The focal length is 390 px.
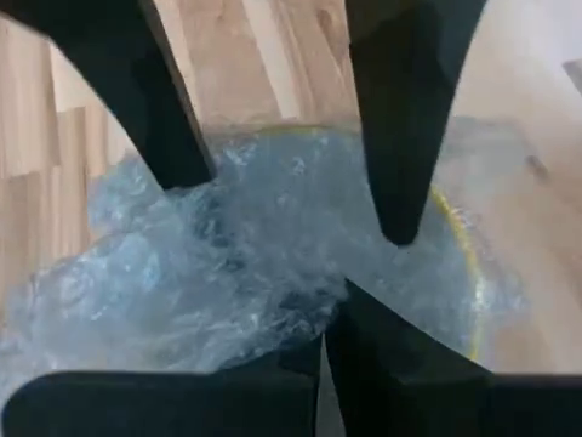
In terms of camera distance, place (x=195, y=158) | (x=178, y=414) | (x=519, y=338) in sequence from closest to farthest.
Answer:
(x=178, y=414), (x=195, y=158), (x=519, y=338)

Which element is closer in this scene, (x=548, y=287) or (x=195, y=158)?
(x=195, y=158)

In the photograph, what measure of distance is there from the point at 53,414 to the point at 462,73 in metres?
0.256

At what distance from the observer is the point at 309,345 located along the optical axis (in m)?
0.066

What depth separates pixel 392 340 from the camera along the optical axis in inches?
2.67

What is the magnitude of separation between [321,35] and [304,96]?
0.151 ft

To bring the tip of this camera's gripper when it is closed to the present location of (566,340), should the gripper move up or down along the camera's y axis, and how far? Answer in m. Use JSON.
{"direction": "down", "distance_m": 0.037}

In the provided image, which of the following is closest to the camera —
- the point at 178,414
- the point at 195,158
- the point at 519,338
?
the point at 178,414

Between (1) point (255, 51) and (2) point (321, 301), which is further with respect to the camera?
(1) point (255, 51)

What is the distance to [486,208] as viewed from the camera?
205 mm

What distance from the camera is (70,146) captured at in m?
0.217

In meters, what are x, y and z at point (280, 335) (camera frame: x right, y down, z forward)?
(-0.002, 0.020, 0.068)

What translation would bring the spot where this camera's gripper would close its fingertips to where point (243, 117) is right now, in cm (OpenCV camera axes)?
(-3.5, -7.7, 11.4)

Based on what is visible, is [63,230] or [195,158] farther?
[63,230]

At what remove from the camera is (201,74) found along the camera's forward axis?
0.233 metres

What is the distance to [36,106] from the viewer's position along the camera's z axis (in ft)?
0.739

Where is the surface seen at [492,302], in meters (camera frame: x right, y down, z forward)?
(0.096, 0.040, 0.189)

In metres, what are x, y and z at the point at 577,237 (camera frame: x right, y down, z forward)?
(0.145, 0.009, 0.200)

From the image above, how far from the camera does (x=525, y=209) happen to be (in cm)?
20.5

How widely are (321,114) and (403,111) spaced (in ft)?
0.478

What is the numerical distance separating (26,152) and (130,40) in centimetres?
18.9

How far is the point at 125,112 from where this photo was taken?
0.244 ft

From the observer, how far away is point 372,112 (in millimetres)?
89

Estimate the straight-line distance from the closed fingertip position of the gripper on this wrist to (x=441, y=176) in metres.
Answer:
0.132

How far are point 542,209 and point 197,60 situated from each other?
211mm

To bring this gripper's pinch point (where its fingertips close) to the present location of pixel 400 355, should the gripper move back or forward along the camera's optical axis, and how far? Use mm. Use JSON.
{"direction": "back", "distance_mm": 47}

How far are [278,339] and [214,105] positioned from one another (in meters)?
0.186
